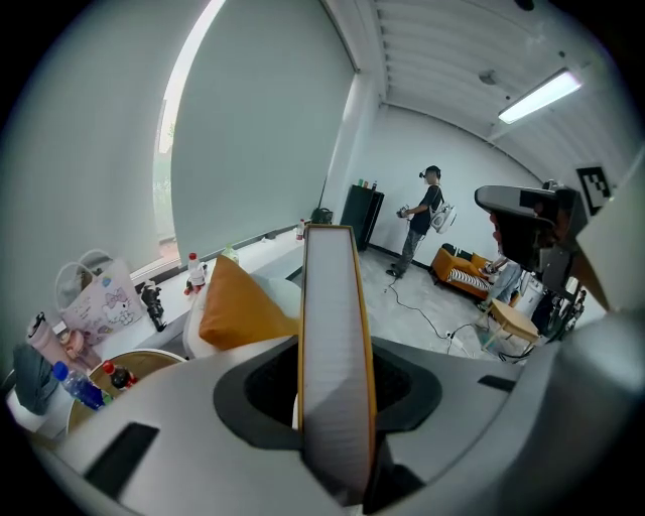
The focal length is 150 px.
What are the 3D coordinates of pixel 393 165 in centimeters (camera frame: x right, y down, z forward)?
(117.1, -159.5, 219.8)

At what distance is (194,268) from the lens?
513 millimetres

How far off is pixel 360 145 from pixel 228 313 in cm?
230.1

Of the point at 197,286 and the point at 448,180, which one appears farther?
the point at 448,180

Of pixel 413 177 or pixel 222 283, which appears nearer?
pixel 222 283

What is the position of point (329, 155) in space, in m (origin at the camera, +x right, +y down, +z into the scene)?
(0.056, -1.201, 1.546)

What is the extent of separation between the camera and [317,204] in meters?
1.860

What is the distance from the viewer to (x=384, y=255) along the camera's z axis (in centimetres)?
269.5

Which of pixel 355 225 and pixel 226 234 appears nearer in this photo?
pixel 226 234

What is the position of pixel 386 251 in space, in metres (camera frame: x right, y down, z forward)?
(1.191, -0.163, 2.780)

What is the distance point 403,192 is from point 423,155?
0.740m

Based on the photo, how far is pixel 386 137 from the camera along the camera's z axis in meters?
2.042

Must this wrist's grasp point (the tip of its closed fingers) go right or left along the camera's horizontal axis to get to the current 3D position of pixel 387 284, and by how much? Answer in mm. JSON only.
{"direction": "right", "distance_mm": 784}

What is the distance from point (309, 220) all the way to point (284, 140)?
100.2 cm

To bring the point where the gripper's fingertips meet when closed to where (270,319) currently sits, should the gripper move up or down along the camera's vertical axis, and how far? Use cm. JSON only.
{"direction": "down", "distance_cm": 13.7}

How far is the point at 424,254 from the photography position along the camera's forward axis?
8.364ft

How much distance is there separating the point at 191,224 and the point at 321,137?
1367 mm

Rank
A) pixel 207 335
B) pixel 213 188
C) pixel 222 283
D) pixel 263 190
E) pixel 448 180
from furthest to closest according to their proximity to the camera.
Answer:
pixel 448 180
pixel 263 190
pixel 213 188
pixel 222 283
pixel 207 335

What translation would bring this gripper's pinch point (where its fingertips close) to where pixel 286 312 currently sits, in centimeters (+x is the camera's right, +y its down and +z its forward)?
(-22.1, 24.9, 71.6)

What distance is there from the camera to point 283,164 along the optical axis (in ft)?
3.240

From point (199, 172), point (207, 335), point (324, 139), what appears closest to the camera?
point (207, 335)

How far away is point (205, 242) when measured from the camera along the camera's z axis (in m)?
0.666

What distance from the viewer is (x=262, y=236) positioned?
1.217 meters

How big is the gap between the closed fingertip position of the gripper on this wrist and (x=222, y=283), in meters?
0.436

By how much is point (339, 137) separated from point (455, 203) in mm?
2191

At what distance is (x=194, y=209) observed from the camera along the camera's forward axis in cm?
54.9

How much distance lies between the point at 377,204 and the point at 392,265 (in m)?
0.991
